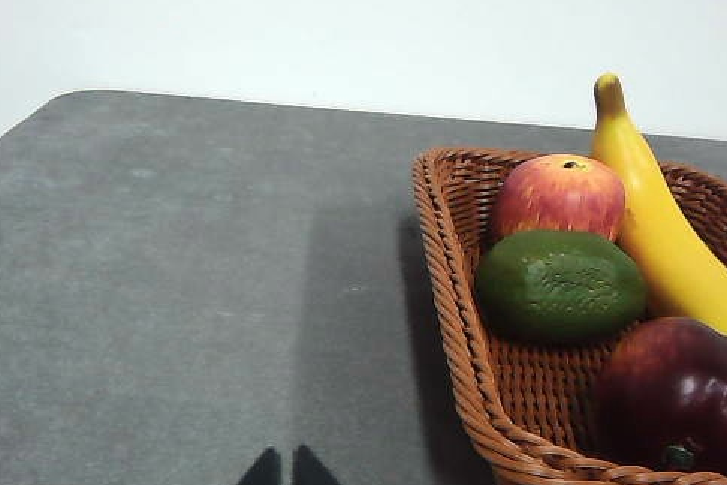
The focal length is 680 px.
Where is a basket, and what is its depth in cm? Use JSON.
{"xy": [524, 407], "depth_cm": 30.7}
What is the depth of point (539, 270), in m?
0.32
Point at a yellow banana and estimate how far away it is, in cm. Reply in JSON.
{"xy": [690, 285], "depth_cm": 34.1}
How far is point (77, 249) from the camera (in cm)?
41.9
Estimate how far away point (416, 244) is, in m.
0.46
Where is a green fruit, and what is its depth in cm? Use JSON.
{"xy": [551, 288], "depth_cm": 32.0}
